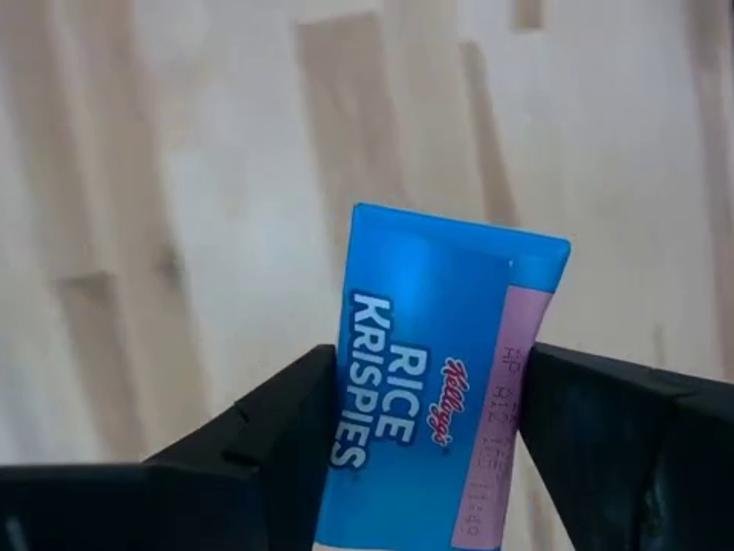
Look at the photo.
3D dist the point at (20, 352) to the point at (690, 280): 40cm
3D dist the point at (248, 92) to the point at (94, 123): 9cm
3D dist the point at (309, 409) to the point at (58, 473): 5cm
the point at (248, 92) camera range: 28cm
